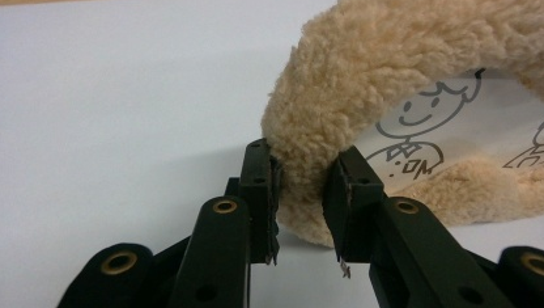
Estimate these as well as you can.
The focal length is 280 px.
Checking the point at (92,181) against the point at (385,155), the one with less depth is the point at (385,155).
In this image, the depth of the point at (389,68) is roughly 8.1 cm.
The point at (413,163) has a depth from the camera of 12.8 cm.
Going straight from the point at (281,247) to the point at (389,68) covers 10.5 cm.
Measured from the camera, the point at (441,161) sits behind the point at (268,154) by 3.5 cm.
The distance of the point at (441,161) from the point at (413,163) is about 1.5 cm.
